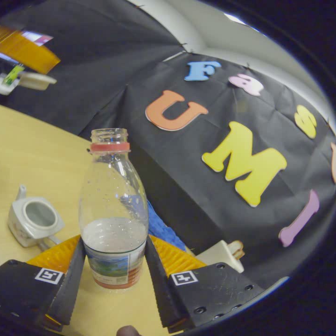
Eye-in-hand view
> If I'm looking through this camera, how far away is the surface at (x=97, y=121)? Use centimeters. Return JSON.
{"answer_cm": 103.5}
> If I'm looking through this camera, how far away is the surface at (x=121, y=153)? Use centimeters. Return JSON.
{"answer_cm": 10.5}
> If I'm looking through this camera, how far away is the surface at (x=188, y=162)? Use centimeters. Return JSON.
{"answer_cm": 73.1}
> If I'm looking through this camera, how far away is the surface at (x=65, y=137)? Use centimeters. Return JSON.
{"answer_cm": 62.4}
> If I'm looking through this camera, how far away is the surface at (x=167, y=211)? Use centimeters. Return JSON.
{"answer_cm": 69.1}
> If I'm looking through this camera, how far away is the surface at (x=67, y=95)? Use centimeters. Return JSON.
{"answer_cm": 77.5}
